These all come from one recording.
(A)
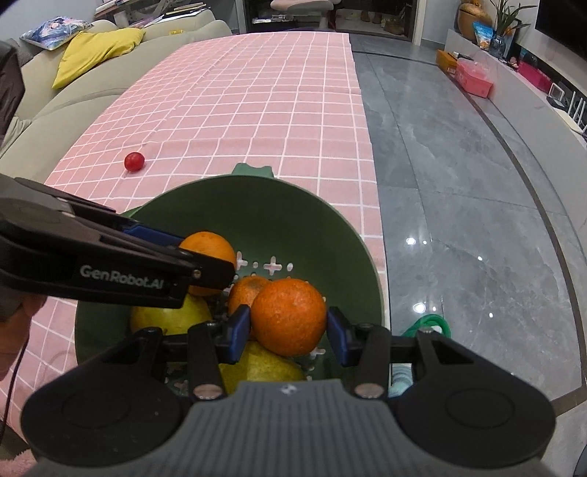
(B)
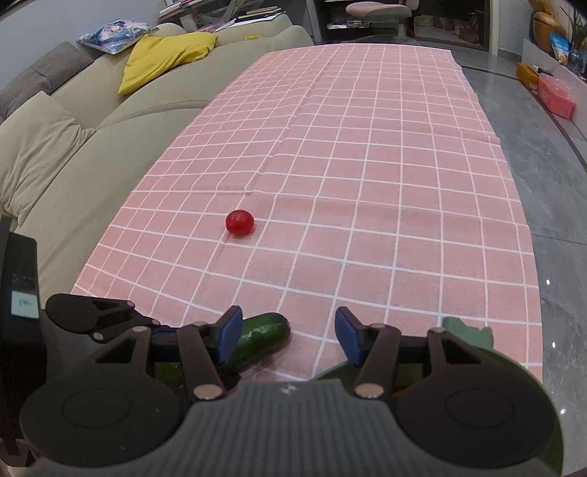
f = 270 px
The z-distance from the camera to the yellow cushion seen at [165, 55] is 90.3 cm.
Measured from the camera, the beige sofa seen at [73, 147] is 66.6 cm away.
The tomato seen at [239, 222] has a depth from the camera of 29.1 cm.
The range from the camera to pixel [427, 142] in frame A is 100.3 cm.
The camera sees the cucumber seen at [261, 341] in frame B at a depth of 20.1 cm.
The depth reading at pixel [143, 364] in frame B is 6.3 cm.
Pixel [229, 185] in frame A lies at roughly 20.0 cm from the camera.
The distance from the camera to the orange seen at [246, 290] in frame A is 17.5 cm.
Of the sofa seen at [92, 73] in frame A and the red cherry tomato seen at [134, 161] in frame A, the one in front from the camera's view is the red cherry tomato.
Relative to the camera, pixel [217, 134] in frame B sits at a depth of 46.3 cm.
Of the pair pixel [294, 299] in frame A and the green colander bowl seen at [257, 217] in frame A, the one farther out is the green colander bowl seen at [257, 217] in frame A.
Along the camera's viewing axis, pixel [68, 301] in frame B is 15.2 cm out.
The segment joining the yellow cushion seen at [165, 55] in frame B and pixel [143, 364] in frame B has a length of 131.8 cm.
